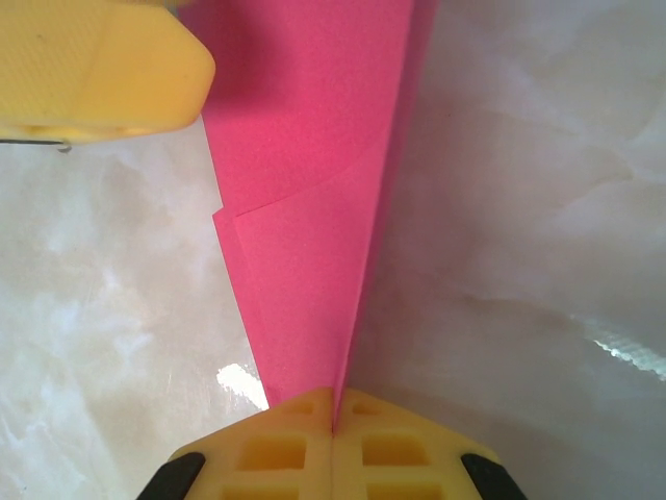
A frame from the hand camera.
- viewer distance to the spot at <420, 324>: 8.8 centimetres
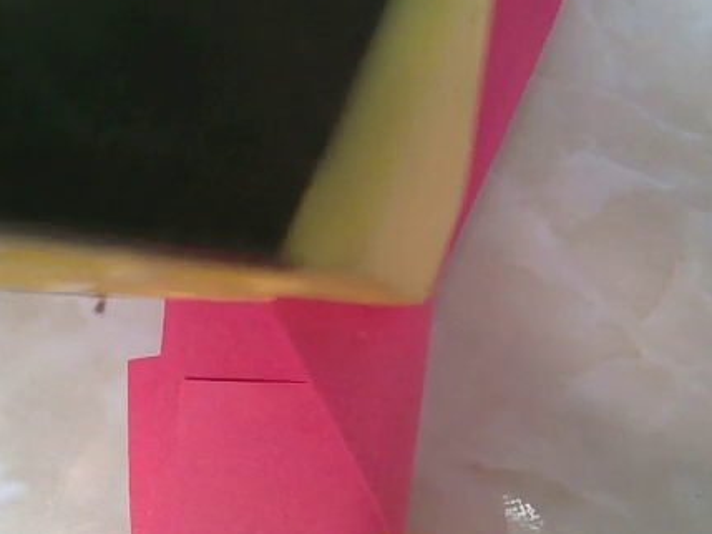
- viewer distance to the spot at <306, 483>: 11.9 centimetres
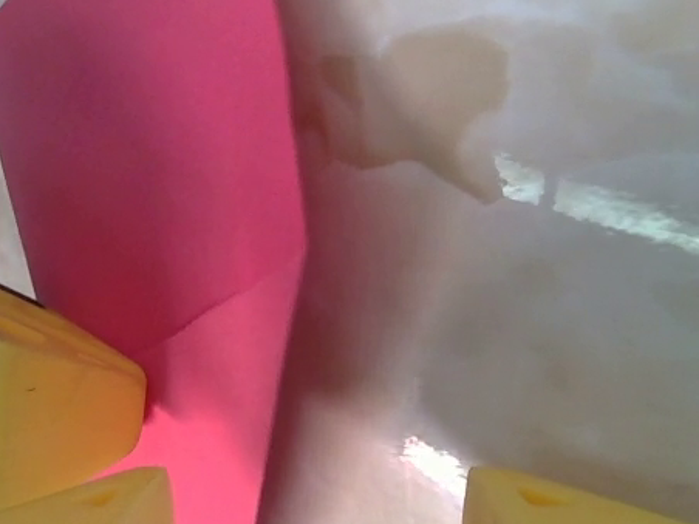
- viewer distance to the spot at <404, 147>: 10.9 centimetres
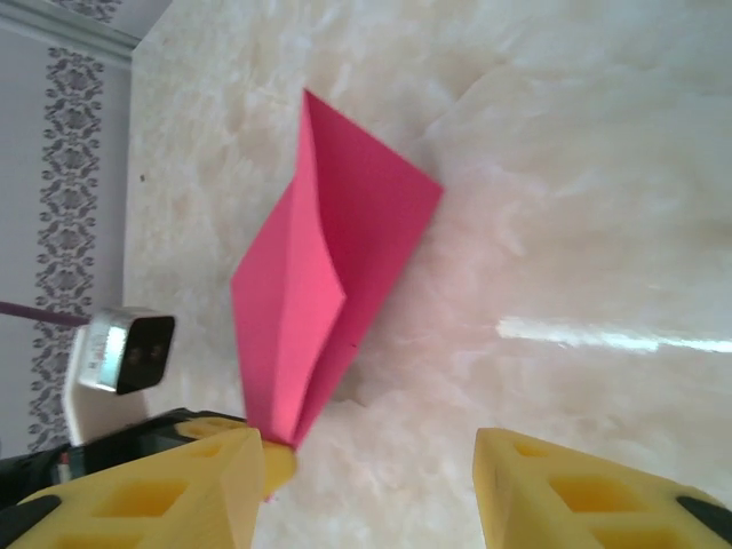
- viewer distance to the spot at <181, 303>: 47.3 centimetres
